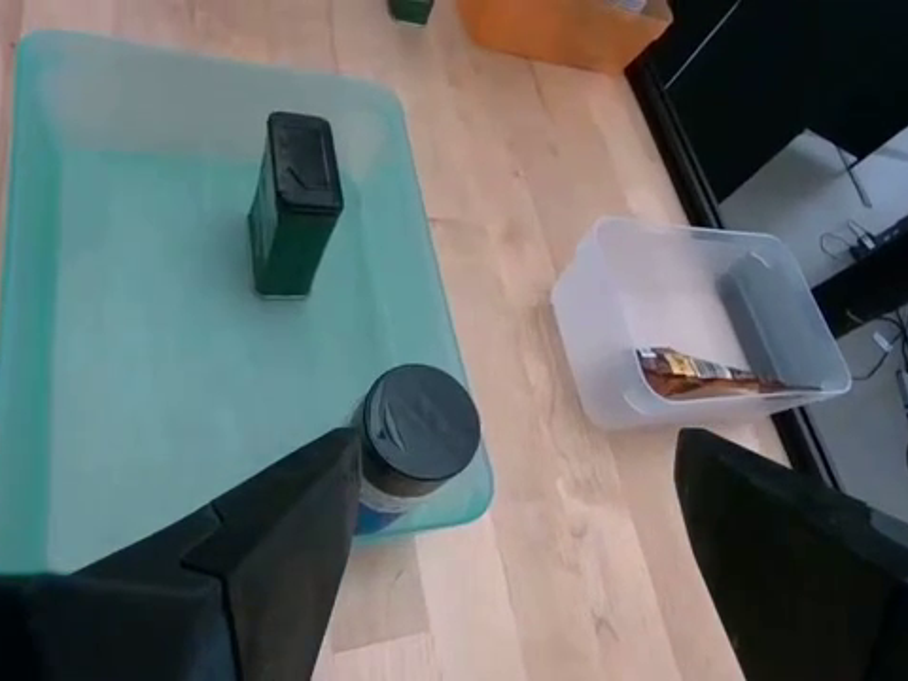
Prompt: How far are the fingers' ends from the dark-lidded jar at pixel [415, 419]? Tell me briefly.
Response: Distance is 11 cm.

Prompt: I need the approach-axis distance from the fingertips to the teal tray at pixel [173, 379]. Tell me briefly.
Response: 18 cm along the approach axis.

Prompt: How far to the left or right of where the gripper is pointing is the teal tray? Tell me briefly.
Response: It's 15 cm to the left.

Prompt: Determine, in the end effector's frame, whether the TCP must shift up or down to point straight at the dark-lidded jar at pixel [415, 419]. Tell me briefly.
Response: The gripper should go down.

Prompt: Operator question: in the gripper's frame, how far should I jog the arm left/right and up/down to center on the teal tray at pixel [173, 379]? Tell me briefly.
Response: Move 15 cm to the left and 7 cm down.

